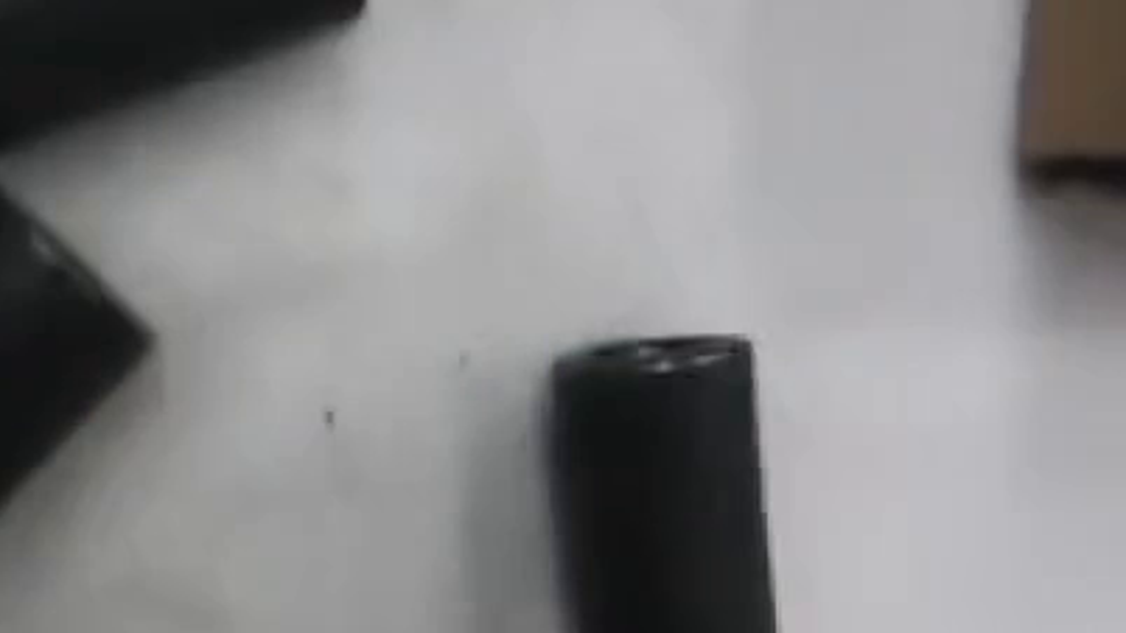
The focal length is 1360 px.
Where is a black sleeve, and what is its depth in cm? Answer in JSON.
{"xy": [670, 536], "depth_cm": 11.9}
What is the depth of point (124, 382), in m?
0.117
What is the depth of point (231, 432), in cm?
12.1
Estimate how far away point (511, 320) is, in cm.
12.8
